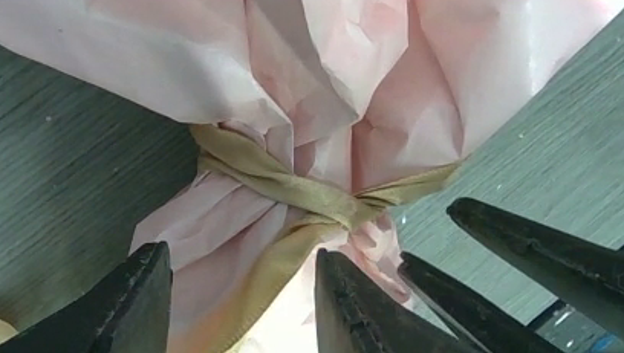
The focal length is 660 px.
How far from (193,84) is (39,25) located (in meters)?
0.03

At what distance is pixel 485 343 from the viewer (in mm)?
157

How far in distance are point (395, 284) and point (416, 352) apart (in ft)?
0.30

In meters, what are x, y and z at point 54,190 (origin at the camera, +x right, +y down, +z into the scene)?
(-0.074, 0.004, 0.183)

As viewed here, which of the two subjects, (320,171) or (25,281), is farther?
(25,281)

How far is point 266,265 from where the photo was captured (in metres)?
0.16

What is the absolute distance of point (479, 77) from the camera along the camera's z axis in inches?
6.10

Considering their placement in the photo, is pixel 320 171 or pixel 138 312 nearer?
pixel 138 312

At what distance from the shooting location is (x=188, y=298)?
0.533 ft

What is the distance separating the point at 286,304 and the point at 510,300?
0.20 meters

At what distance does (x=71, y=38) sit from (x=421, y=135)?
0.08 meters

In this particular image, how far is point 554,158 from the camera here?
0.30 m

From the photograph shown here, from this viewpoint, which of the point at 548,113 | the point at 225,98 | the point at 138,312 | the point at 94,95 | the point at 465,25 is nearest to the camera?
the point at 138,312

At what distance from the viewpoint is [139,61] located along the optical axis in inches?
4.87

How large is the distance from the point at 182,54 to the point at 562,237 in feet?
0.31

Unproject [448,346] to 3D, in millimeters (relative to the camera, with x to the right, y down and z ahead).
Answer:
(18, 23, 91)

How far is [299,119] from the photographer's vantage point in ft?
0.48

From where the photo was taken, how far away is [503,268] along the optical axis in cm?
32.4

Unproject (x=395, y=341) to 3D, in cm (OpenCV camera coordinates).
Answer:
(1.1, 2.2, 9.0)

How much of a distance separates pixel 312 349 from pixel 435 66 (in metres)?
0.08

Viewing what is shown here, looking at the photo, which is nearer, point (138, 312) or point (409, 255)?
point (138, 312)

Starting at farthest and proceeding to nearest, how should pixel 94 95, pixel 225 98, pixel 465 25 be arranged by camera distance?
pixel 94 95, pixel 465 25, pixel 225 98

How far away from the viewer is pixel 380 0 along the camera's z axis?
13.8 cm
